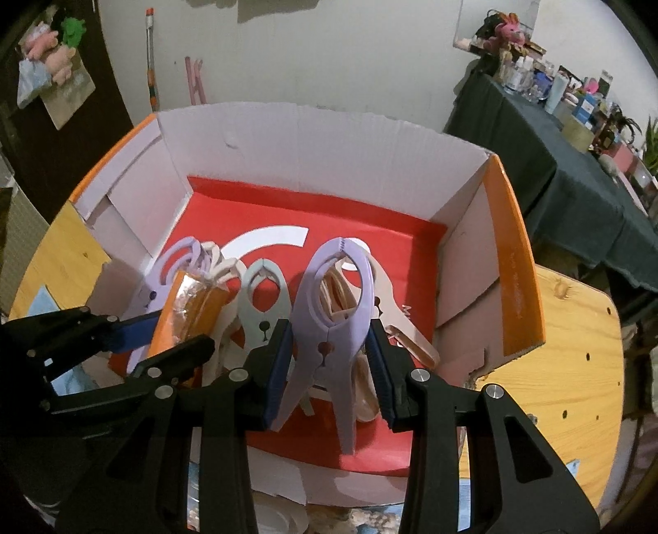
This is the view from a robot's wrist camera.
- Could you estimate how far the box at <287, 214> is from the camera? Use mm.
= 232
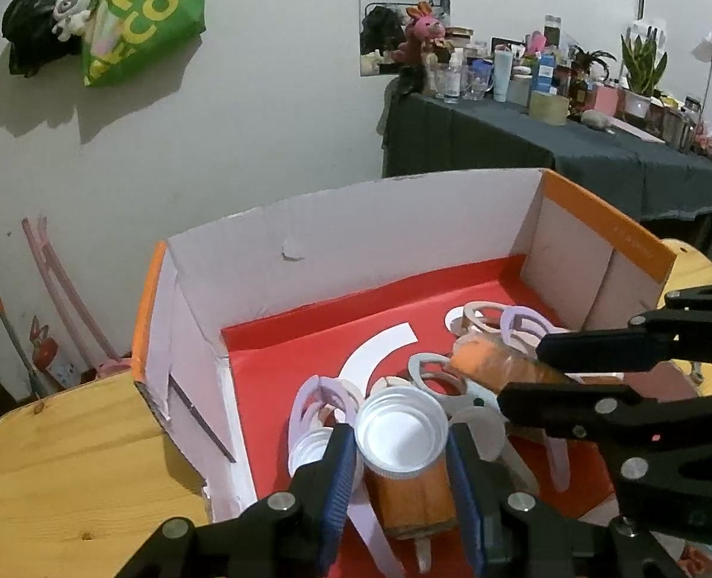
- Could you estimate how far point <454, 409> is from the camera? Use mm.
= 185
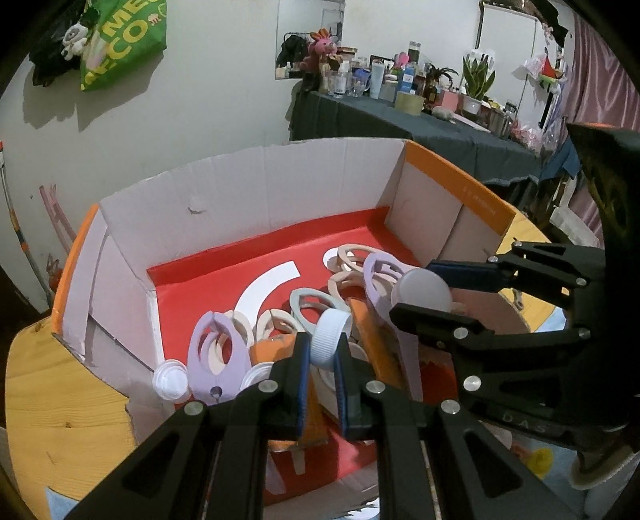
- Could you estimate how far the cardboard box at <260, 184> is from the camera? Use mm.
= 181
